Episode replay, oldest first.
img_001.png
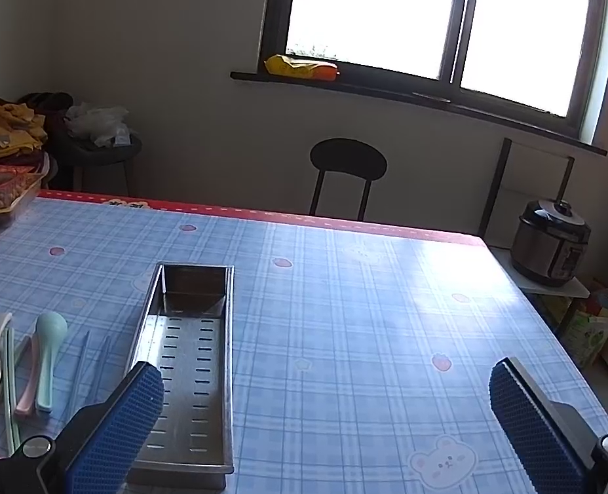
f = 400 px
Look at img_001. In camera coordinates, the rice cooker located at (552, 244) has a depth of 1179 mm.
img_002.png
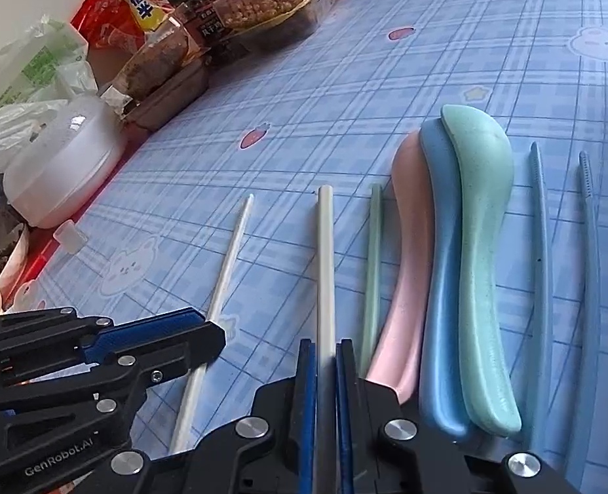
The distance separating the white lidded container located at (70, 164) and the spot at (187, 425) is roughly 395 mm.
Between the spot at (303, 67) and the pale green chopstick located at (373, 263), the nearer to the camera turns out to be the pale green chopstick located at (373, 263).
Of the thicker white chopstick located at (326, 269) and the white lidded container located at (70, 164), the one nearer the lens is the thicker white chopstick.
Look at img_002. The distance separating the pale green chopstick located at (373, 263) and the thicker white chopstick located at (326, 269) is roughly 21 mm.
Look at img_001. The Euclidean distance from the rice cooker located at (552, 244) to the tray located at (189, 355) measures 1243 mm.
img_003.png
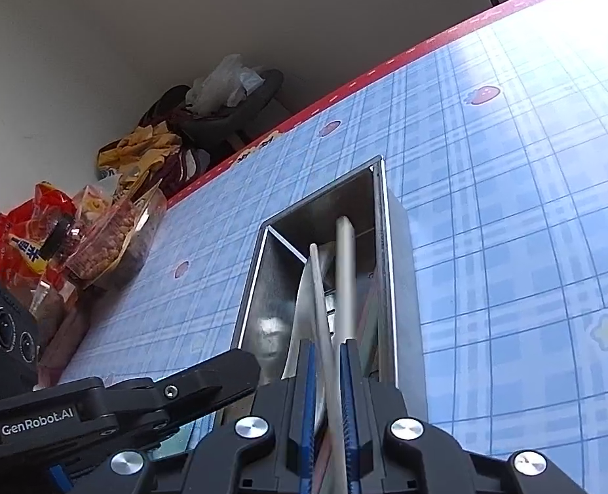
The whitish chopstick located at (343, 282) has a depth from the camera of 207 mm.
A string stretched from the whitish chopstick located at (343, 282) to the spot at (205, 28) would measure 1215 mm.
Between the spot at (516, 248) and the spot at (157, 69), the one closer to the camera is the spot at (516, 248).
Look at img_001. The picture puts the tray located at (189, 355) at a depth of 400 mm.
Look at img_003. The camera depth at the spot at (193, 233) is 492 mm.
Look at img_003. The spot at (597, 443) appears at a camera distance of 97 mm.
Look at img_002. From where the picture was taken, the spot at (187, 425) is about 160 mm away.
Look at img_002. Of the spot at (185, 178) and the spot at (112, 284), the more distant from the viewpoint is the spot at (185, 178).
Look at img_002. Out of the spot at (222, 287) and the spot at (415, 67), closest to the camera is the spot at (222, 287).
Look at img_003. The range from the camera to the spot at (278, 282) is 248 mm.
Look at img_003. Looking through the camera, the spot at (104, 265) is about 531 mm away.
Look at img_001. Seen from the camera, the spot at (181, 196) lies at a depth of 1467 mm.
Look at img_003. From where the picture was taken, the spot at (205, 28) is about 1128 mm away.
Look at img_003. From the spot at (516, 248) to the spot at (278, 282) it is 140 mm.
